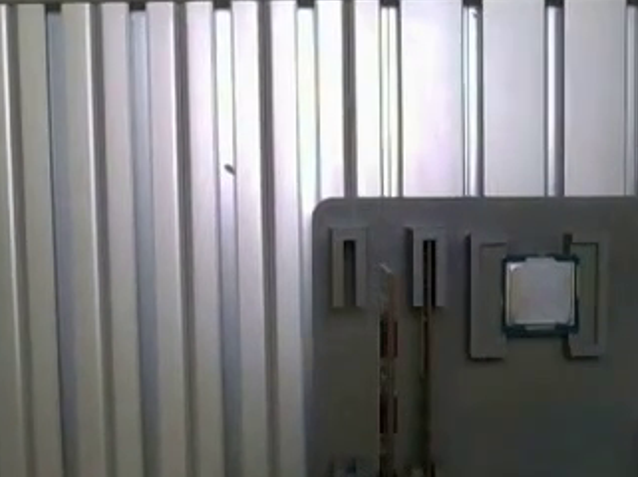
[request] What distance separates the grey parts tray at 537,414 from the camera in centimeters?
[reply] 37.7 cm.
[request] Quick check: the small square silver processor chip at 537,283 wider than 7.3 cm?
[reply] No.
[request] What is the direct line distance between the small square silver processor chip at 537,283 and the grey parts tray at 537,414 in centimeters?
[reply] 6.5 cm.
